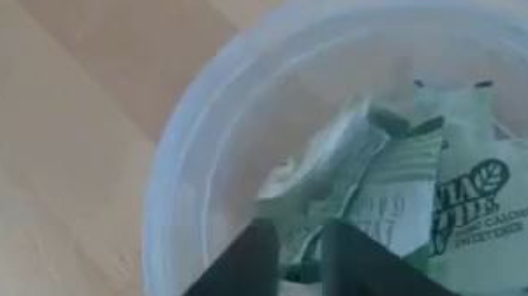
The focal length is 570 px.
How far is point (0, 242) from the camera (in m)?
0.213
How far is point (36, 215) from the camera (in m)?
0.206
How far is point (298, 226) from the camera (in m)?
0.128
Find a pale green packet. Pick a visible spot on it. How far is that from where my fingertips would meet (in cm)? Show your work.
Where the fingertips would meet: at (298, 245), depth ~ 10.9 cm
Pale green packet: at (516, 221), depth ~ 12.1 cm
Ahead = object depth - fingertip depth = 12.1 - 10.9 = 1.2 cm
Right of the fingertips ~ 4.8 cm
Down from the fingertips ~ -0.3 cm
Total distance = sqrt(ahead**2 + right**2 + down**2) = sqrt(1.2**2 + 4.8**2 + (-0.3)**2) = 5.0 cm
